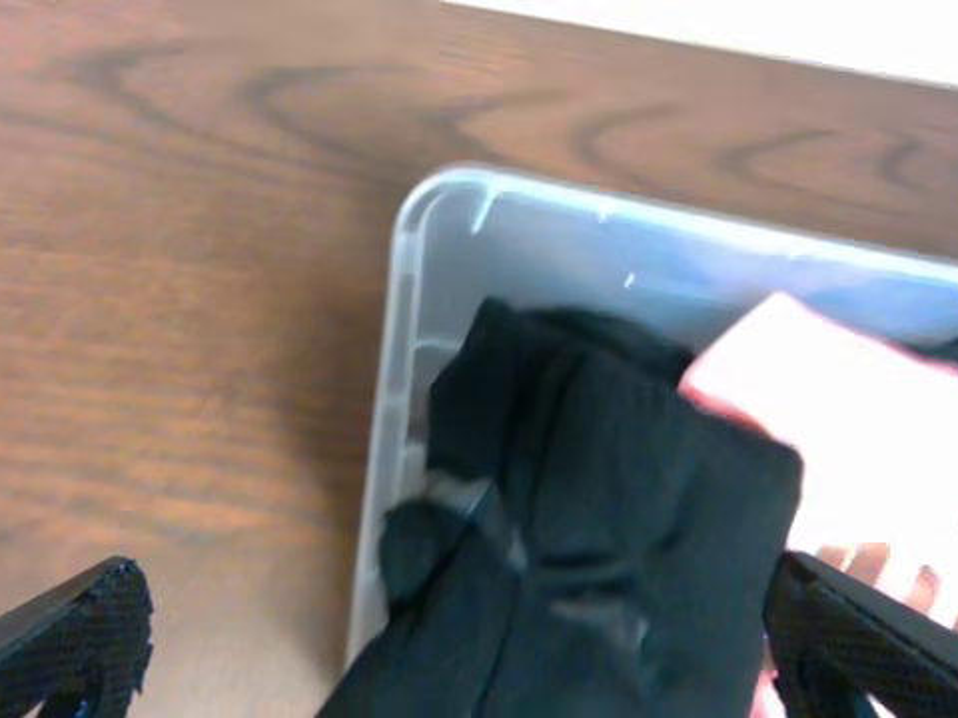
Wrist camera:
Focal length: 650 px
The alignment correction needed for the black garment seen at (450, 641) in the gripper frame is 0.002 m to the right and 0.068 m down.
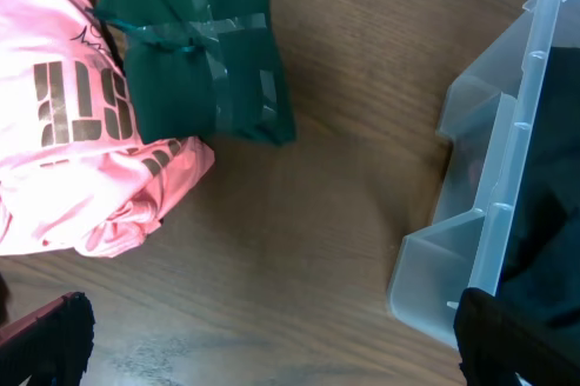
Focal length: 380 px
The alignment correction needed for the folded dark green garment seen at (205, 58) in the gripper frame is 0.046 m to the left and 0.025 m up.
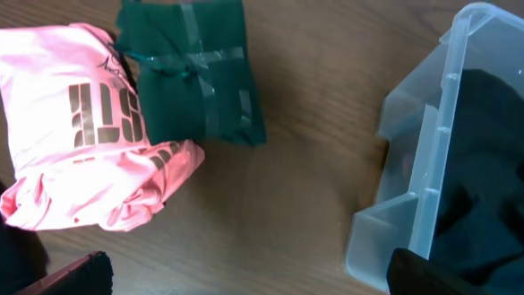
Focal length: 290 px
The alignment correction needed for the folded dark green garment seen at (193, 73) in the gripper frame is 0.051 m to the left and 0.024 m up.
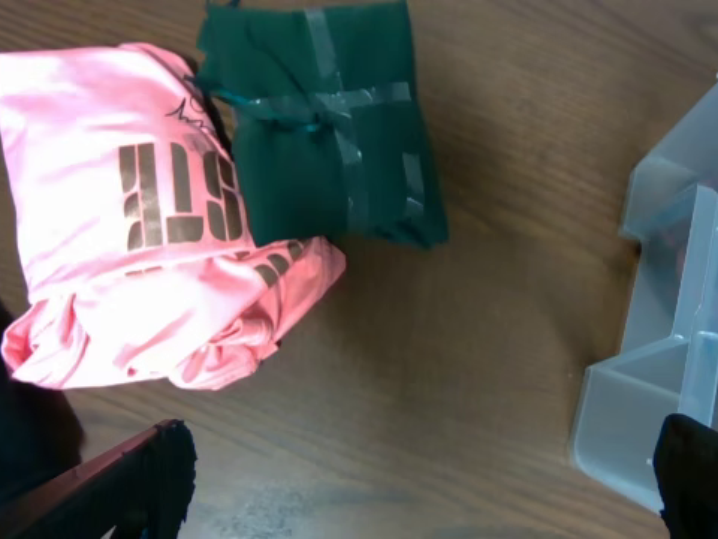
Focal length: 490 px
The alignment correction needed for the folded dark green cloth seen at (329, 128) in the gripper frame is 0.051 m to the left and 0.020 m up.
